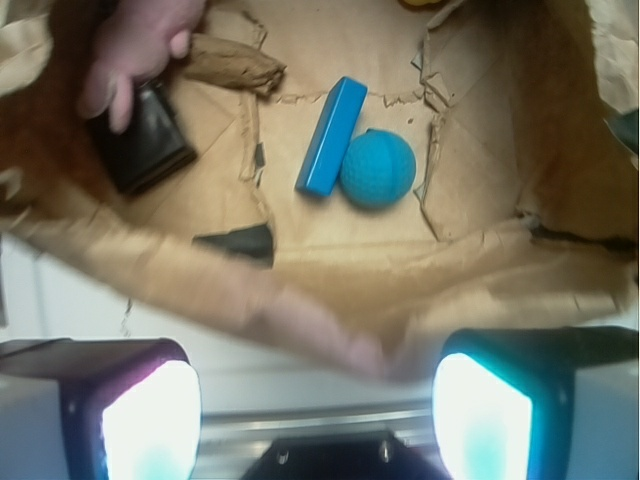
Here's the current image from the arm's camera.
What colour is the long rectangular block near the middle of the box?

Blue

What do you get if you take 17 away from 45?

28

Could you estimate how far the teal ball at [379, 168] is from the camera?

Around 16 cm

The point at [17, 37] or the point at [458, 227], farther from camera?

The point at [458, 227]

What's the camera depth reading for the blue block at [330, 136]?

Around 17 cm

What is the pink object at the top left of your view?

A soft toy animal

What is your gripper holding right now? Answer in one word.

Nothing

